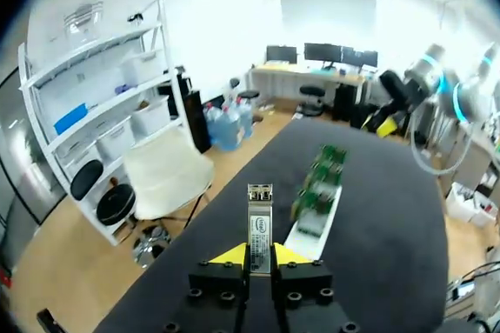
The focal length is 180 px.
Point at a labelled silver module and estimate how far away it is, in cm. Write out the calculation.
Pixel: (260, 193)
Opposite edges: (248, 229), (271, 229)
Apparent size = 271 − 248 = 23 px
Physical size ≈ 1.4 cm
Distance from the camera = focal length × physical size ÷ apparent size = 180 × 1.4 ÷ 23 = 11.0 cm
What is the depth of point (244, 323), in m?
0.246
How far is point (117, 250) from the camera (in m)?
1.096
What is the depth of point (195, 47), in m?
1.757
